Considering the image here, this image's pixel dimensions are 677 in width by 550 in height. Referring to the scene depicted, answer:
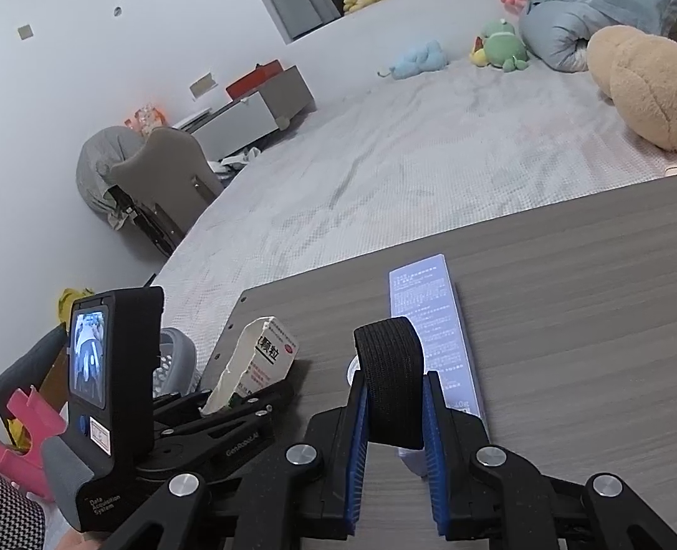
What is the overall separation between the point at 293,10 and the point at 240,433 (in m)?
1.956

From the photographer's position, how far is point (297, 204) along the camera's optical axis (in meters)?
0.867

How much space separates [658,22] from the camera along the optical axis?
518 millimetres

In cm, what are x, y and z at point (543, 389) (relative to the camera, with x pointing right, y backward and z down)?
(11.4, -18.6, 6.5)

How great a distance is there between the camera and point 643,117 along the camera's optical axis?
38.1cm

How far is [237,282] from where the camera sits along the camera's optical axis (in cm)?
72.3

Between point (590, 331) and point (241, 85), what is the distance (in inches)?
69.18

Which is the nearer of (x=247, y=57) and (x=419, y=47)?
(x=419, y=47)

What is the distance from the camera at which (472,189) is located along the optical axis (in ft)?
1.883

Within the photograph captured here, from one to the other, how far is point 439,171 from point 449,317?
0.511m

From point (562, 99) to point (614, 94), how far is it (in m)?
0.313

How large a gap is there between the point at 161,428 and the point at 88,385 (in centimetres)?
5.1

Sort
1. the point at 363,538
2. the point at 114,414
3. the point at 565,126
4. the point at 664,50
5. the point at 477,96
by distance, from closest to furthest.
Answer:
the point at 114,414
the point at 363,538
the point at 664,50
the point at 565,126
the point at 477,96

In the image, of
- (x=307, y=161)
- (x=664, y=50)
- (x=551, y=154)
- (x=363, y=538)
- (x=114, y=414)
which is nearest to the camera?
(x=114, y=414)

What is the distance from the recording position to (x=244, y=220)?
983mm

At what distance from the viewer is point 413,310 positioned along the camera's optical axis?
243 mm

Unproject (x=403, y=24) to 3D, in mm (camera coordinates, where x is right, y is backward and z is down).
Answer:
(244, -1426, -1121)

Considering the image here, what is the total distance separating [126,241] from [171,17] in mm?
1214

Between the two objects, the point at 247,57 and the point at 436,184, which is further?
the point at 247,57

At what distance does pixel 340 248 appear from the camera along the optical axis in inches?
24.63

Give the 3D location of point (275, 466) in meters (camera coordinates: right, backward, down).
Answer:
(-0.014, -0.074, 0.040)

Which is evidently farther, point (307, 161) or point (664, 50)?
point (307, 161)

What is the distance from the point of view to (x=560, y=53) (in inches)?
31.73
